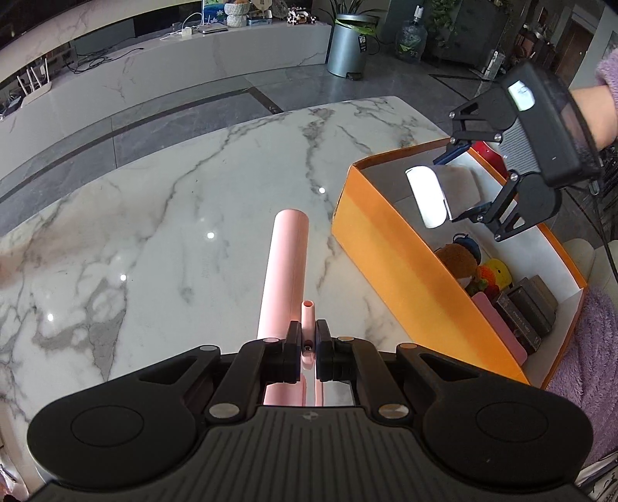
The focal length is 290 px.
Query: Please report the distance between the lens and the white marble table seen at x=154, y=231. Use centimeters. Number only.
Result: 30.8
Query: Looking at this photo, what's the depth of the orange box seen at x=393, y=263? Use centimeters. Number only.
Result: 28.2
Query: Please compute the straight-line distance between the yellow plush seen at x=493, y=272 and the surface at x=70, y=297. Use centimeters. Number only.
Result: 53.2
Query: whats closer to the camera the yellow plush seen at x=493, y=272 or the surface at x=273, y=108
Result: yellow plush seen at x=493, y=272
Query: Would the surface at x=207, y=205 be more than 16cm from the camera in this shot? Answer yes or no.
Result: yes
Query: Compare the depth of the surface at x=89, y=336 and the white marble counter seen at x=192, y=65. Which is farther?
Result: white marble counter seen at x=192, y=65
